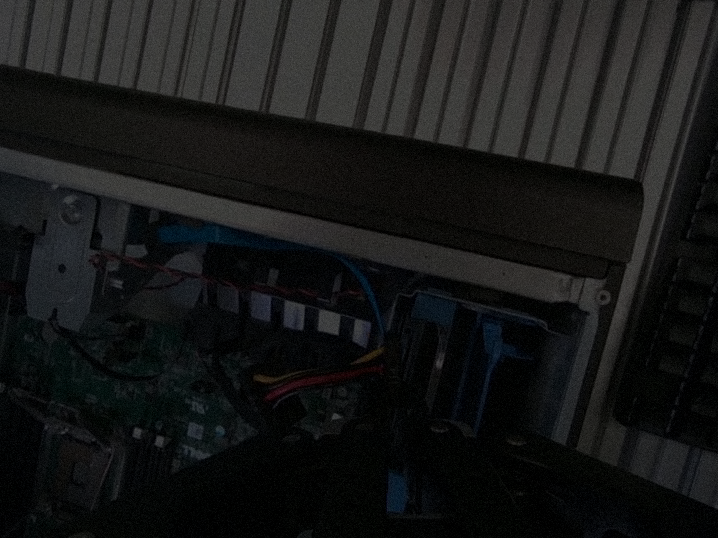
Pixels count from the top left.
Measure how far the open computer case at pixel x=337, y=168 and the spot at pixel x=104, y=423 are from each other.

33.6 centimeters.

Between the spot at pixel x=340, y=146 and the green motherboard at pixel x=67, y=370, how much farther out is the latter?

21.0 centimeters.

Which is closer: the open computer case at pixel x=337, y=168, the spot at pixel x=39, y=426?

The open computer case at pixel x=337, y=168.

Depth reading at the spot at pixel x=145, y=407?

36.3 centimeters.

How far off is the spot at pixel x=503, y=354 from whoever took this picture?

19.2 centimeters.

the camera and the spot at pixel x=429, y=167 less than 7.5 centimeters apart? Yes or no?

No.

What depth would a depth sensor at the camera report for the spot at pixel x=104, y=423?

37.2 centimeters.

